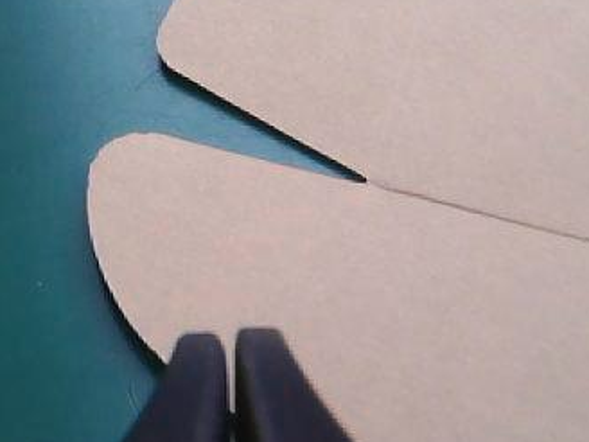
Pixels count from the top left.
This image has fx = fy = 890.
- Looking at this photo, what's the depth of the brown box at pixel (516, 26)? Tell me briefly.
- 14.2 in.
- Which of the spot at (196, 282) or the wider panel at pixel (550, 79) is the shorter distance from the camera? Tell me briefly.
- The spot at (196, 282), it seems.
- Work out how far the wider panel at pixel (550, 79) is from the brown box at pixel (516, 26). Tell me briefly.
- roughly 1.2 in
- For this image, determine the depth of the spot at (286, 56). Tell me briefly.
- Its depth is about 13.7 in.
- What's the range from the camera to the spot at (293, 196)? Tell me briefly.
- Maybe 12.3 in.
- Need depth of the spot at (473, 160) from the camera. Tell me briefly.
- The spot at (473, 160) sits about 12.8 in away.
